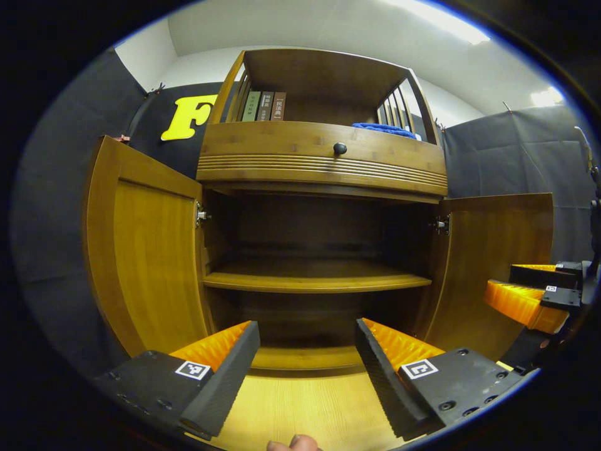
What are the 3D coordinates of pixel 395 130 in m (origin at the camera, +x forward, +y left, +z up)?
(0.433, -0.251, 0.288)

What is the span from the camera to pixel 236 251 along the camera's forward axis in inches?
26.71

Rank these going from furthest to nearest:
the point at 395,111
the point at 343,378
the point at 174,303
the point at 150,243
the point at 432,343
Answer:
the point at 395,111 > the point at 343,378 > the point at 432,343 > the point at 174,303 > the point at 150,243

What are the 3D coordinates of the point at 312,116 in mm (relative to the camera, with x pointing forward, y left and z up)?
(730, -46, 525)

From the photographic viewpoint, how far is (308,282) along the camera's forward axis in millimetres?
413

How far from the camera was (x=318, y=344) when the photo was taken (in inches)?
21.29

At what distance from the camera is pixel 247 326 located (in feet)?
0.426

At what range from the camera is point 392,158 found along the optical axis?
1.192ft

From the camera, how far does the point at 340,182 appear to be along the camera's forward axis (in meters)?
0.362

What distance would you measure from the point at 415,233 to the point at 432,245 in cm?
9.1

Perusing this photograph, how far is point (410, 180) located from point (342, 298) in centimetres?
58.3

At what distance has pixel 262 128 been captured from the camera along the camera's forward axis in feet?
1.175

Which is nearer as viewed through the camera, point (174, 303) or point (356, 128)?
point (174, 303)

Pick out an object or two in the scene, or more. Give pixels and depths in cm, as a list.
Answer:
- shoe cabinet [320,170]: 36.0 cm

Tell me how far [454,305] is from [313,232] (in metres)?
0.532

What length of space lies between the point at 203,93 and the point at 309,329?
4.368 feet

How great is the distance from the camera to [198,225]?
35.0 cm

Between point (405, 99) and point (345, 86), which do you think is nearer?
point (405, 99)
